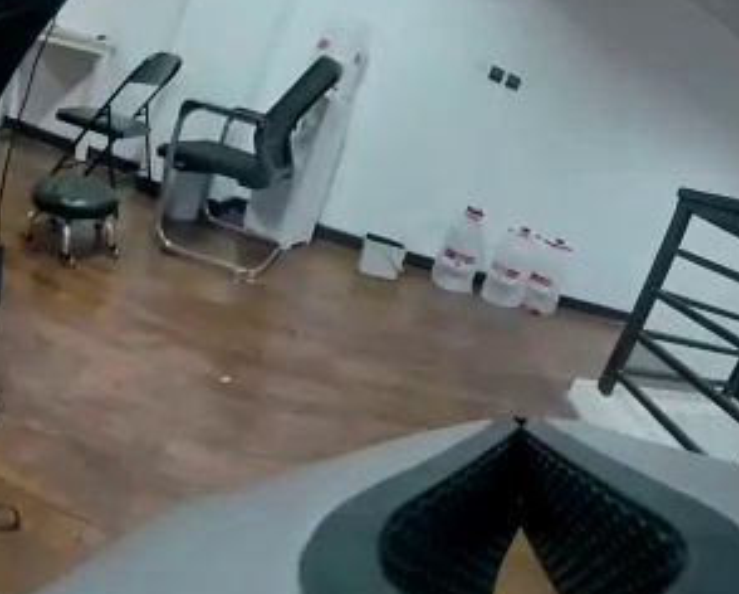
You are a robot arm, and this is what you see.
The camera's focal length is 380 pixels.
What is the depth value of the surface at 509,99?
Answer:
2.07 meters
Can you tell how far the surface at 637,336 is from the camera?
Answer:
1.10 meters
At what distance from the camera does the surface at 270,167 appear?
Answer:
1.50 meters
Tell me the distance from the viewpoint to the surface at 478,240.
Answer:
2.23 meters
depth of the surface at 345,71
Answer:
1.86 meters
